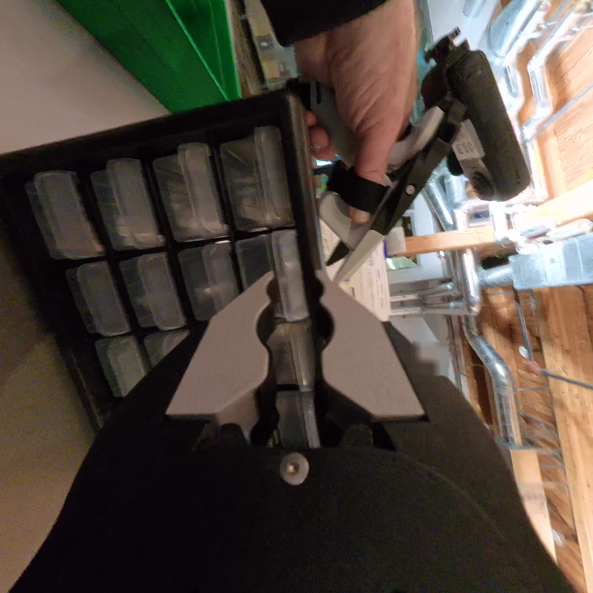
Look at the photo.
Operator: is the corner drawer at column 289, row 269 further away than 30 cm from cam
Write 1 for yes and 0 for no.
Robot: 0
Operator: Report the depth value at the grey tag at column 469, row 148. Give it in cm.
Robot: 20.2 cm
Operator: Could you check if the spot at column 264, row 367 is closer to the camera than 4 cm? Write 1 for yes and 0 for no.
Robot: 0
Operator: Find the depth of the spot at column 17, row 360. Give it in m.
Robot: 0.170 m
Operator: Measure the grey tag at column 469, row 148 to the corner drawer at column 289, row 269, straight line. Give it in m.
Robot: 0.182 m
